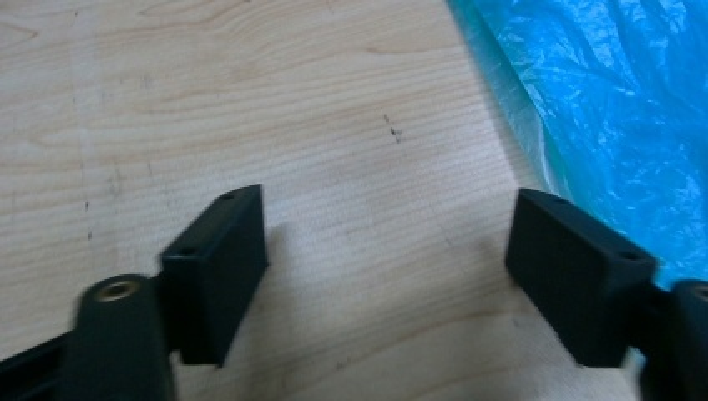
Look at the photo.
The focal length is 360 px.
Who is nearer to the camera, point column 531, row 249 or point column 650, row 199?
point column 531, row 249
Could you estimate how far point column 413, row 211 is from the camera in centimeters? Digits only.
10.9
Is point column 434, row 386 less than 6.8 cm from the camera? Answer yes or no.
No.
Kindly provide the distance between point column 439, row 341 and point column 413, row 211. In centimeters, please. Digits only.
3.7
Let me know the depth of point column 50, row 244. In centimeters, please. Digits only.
10.5
